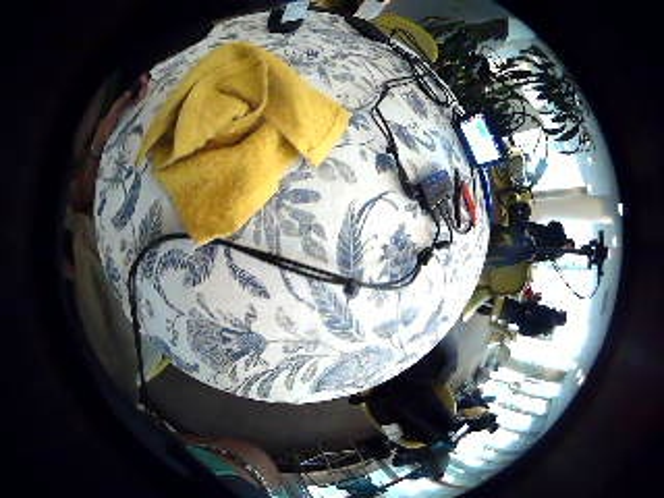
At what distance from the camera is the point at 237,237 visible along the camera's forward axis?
125 mm

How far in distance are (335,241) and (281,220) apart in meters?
0.058

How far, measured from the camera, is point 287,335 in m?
0.143

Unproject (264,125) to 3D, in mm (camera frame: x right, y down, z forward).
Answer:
(-57, -90, 98)

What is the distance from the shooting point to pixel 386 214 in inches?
7.26

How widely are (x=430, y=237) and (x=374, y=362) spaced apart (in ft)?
0.670

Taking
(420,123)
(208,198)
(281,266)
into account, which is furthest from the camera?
(420,123)

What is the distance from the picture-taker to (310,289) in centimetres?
15.2

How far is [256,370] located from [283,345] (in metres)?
0.049

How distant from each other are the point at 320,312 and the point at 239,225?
0.117m

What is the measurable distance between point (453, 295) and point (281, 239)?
1.069ft

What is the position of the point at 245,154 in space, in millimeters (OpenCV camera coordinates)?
(-67, -63, 96)

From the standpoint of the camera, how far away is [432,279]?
22.5 cm

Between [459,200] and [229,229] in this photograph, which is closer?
[229,229]

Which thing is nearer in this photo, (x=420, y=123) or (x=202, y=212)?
(x=202, y=212)

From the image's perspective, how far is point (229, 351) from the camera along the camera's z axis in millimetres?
118

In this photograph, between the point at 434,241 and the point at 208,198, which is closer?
the point at 208,198

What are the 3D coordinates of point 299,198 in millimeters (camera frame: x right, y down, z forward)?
(-36, -40, 146)

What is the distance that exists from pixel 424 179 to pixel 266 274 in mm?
235

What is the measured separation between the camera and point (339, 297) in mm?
165

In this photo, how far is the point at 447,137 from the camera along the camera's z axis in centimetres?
24.4

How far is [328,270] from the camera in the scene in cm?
15.9

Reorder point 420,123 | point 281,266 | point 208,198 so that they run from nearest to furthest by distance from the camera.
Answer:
point 208,198 → point 281,266 → point 420,123
